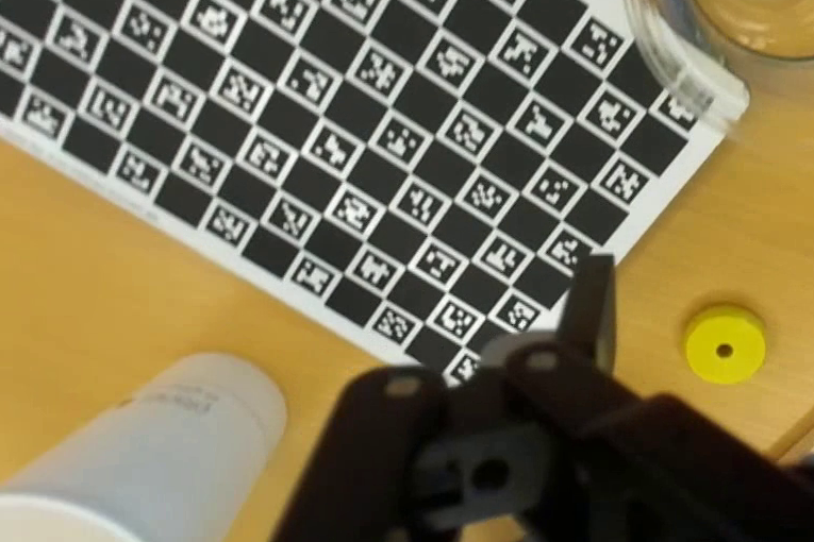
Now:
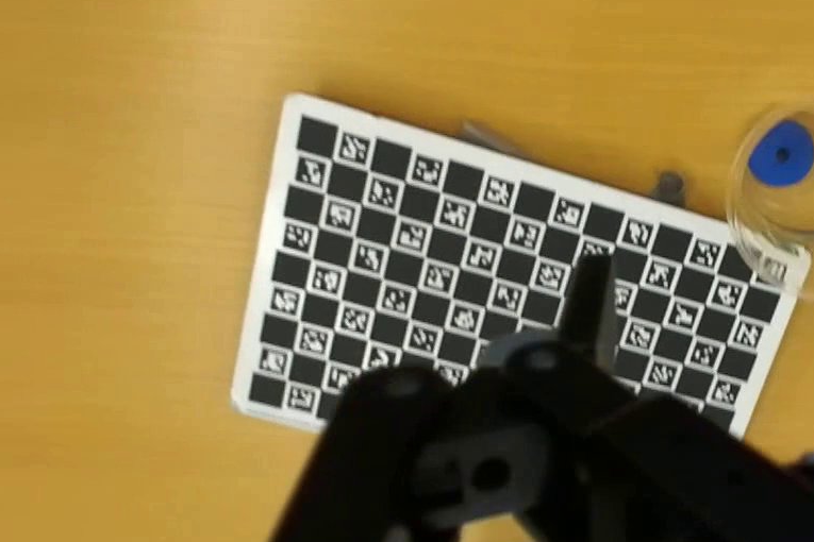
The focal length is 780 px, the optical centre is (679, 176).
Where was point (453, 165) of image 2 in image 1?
out of view
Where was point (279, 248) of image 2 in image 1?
out of view
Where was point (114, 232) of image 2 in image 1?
out of view
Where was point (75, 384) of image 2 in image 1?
out of view
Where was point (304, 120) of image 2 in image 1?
out of view
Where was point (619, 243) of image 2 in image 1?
out of view
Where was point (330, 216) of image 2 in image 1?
out of view
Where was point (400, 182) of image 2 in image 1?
out of view
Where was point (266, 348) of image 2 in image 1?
out of view
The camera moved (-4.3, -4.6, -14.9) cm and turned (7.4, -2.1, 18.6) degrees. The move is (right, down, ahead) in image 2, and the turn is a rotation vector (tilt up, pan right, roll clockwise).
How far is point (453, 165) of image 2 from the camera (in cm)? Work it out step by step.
Same point in image 1: out of view, so can't triangulate
Depth: about 42.4 cm
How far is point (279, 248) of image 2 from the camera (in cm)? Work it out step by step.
Same point in image 1: out of view, so can't triangulate
Depth: about 43.9 cm
